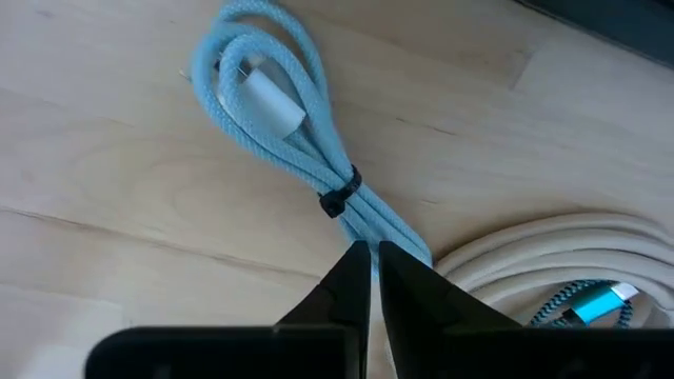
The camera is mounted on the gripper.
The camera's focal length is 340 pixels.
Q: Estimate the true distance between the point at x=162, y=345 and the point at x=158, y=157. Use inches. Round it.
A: approx. 4 in
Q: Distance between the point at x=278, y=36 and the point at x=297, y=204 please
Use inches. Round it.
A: approx. 2 in
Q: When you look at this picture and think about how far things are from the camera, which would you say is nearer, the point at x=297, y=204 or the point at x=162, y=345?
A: the point at x=162, y=345
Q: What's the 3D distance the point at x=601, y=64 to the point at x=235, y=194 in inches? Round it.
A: approx. 5 in
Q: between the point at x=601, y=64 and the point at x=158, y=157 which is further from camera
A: the point at x=158, y=157
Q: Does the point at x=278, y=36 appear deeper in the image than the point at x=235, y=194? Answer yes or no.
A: no
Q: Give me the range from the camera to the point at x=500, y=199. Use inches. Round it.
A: approx. 5 in
